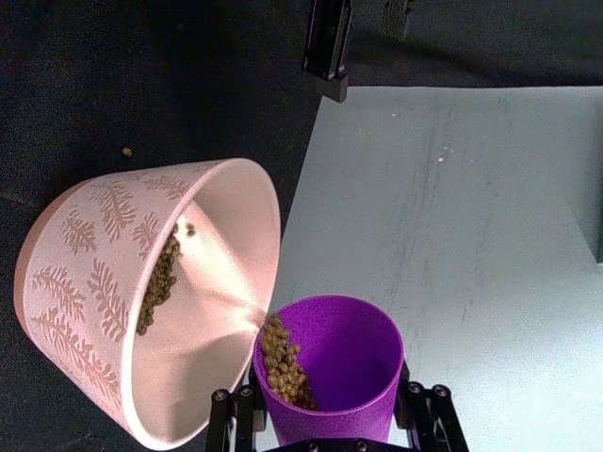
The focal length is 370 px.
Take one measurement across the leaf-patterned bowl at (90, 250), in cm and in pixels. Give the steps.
Actual span ≈ 11.8 cm
Opposite edges: (71, 379), (257, 165)
Apparent span = sqrt((257 - 71)^2 + (379 - 165)^2) = 284 px
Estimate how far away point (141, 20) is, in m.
0.195
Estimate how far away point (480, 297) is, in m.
0.680
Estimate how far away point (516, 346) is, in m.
0.649
